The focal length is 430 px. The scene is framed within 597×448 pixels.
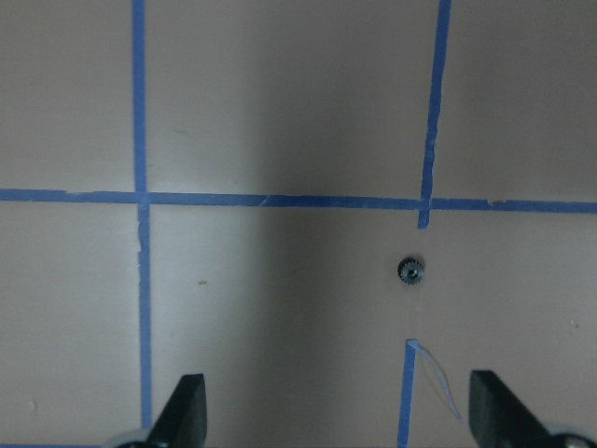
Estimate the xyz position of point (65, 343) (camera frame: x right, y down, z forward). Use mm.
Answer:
(-214, 106, 392)

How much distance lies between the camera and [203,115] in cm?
36.0

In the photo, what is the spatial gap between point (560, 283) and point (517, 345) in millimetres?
69

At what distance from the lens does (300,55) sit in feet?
1.158

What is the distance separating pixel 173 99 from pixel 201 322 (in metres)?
0.195

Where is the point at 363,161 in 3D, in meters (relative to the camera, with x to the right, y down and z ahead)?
(0.053, -0.055, 0.369)

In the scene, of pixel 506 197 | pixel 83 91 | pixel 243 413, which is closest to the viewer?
pixel 83 91

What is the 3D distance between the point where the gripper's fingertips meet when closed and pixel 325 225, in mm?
226

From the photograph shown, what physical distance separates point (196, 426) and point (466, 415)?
1.184ft

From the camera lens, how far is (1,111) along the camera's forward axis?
1.167 ft

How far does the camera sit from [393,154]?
369mm

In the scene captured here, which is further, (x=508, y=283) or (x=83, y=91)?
(x=508, y=283)

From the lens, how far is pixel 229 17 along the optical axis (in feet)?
1.138

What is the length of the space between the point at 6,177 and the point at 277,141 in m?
0.232

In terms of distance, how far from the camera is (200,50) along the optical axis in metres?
0.351

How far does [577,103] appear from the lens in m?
0.365

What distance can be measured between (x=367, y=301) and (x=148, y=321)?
19.9cm

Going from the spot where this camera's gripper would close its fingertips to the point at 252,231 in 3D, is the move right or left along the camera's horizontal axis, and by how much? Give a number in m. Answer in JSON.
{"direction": "left", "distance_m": 0.055}

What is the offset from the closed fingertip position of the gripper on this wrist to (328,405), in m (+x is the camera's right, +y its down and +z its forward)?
(0.014, 0.112, 0.248)

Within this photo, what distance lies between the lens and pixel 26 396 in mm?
401

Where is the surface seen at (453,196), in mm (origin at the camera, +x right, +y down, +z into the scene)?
(133, -25, 376)

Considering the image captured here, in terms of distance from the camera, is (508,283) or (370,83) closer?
(370,83)

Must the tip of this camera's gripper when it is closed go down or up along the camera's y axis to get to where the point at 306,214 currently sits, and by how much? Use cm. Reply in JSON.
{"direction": "up", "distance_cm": 6.8}

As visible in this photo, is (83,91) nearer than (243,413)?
Yes

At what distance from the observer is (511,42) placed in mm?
355

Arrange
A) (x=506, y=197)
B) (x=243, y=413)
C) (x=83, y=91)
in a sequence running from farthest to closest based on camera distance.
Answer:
(x=243, y=413)
(x=506, y=197)
(x=83, y=91)

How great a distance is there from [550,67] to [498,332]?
23.6 centimetres
